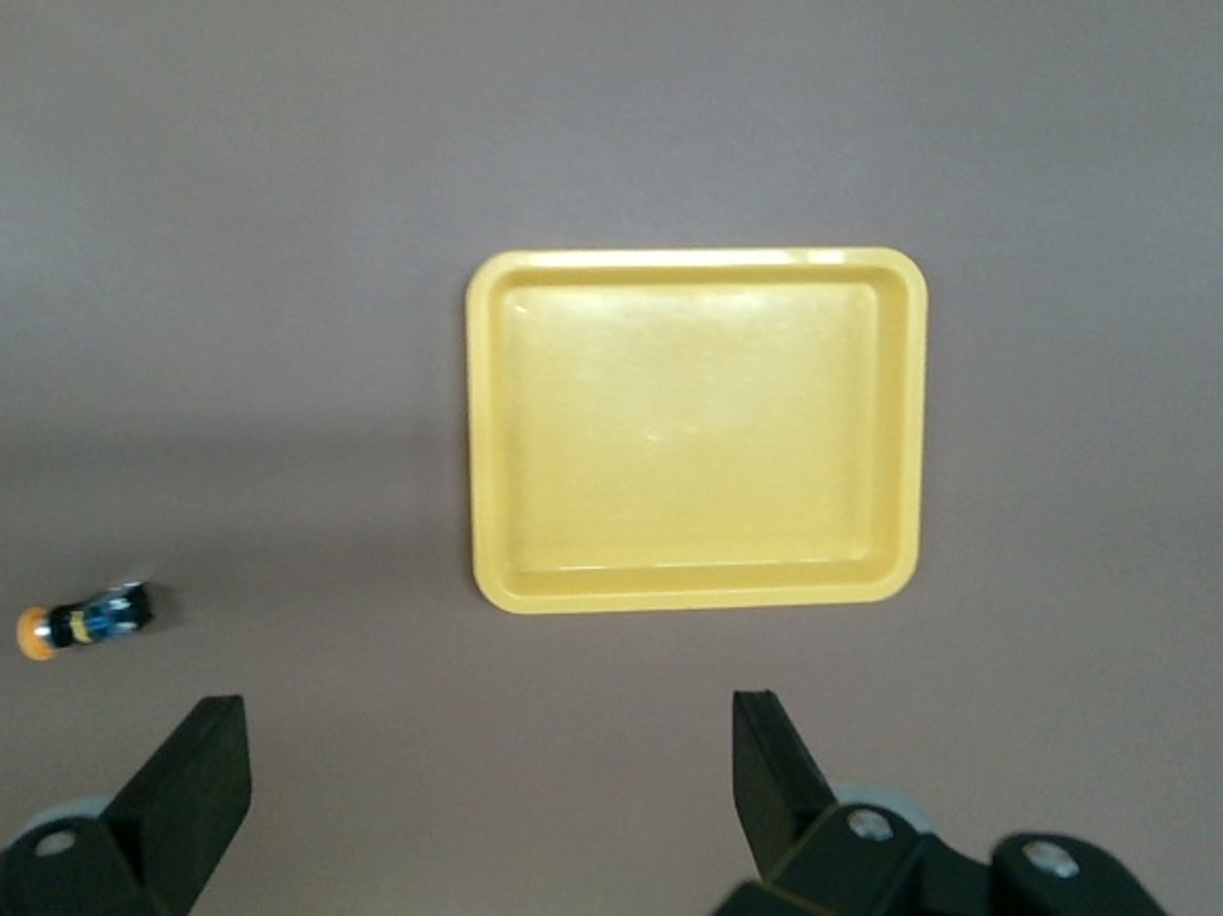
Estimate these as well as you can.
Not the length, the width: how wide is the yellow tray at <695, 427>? 0.335 metres
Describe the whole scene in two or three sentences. An empty yellow tray with rounded corners lies on a plain grey surface. To its left is a small dark object with an orange end and some blue and yellow parts. Two dark gripper fingers reach in from the bottom of the view.
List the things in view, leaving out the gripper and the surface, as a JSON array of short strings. ["yellow tray", "small dark object with an orange end"]
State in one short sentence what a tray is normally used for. A tray is normally used for holding or carrying items.
